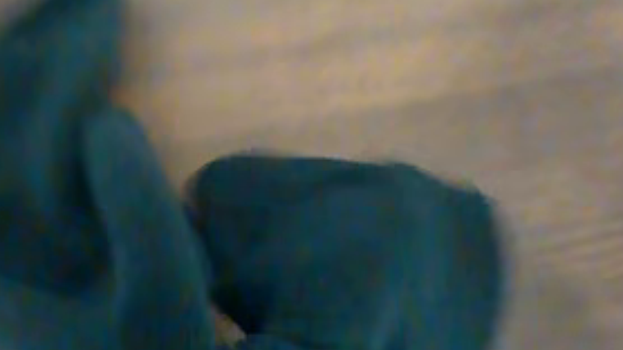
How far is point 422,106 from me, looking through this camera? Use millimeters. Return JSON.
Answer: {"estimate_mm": 395}
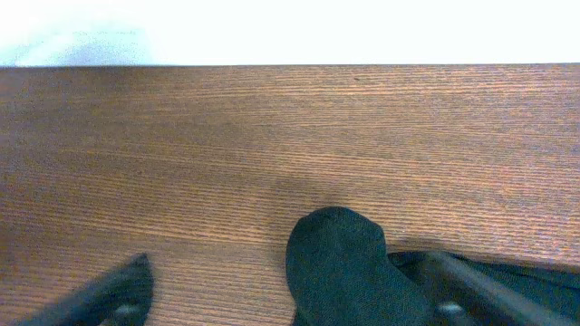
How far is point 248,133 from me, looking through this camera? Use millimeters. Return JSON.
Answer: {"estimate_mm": 232}
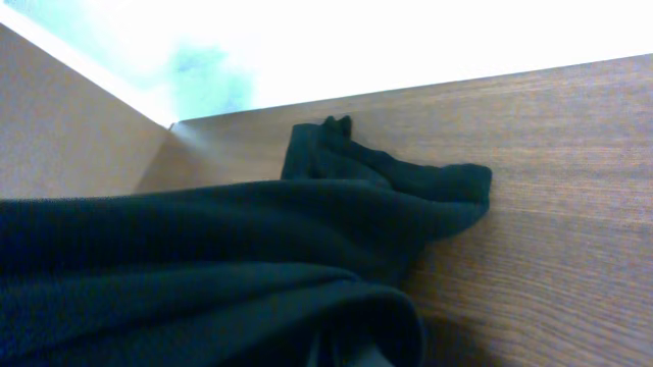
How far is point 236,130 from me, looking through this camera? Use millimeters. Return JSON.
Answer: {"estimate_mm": 612}
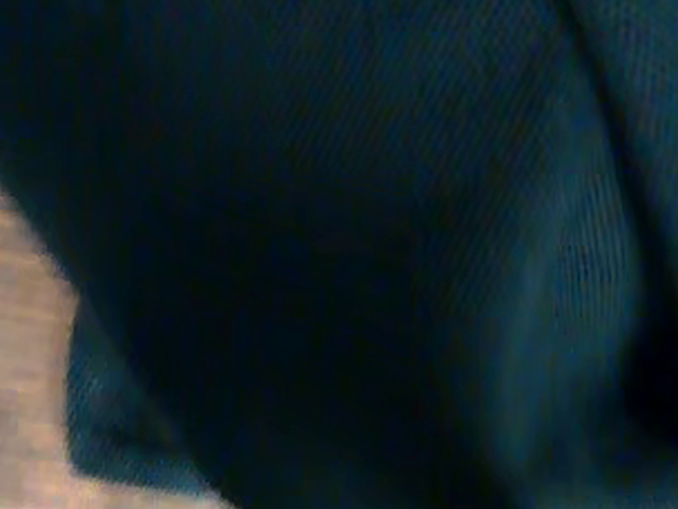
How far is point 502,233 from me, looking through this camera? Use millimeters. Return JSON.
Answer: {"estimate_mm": 102}
